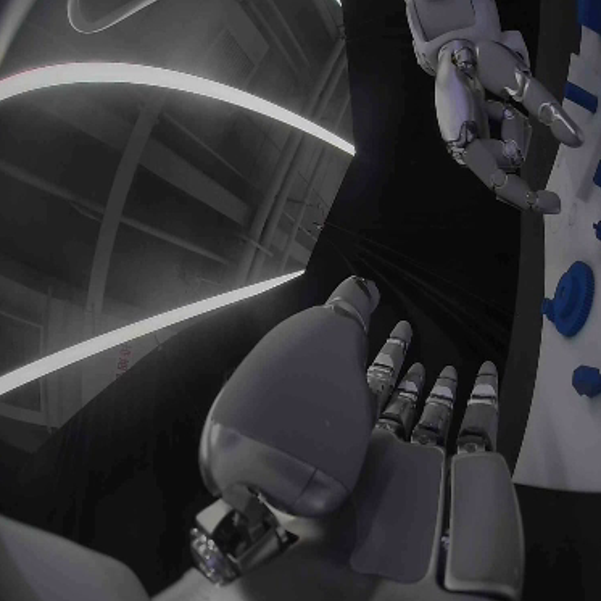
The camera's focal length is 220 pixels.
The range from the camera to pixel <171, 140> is 1.87 m.
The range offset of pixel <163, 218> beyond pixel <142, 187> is 0.28 m.
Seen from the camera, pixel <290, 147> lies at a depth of 2.85 m.
